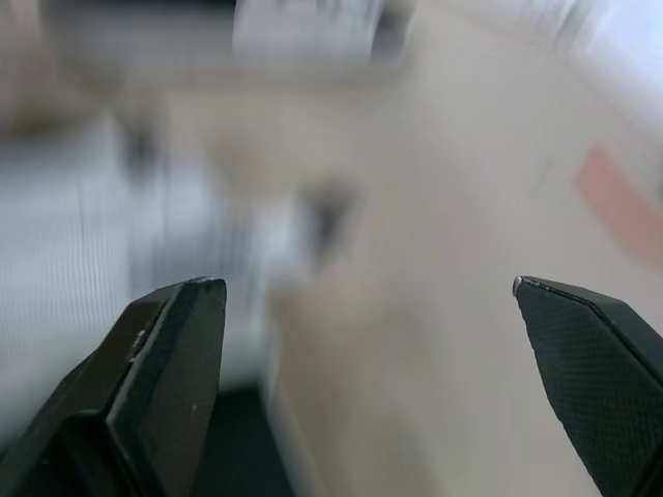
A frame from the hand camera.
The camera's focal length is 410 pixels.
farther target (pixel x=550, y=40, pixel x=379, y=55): pixel x=550, y=40
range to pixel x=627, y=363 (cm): 6.4
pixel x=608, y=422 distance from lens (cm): 6.8
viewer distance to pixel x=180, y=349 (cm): 6.8
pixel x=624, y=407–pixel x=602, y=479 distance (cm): 1.5
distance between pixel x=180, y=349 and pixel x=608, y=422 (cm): 7.4
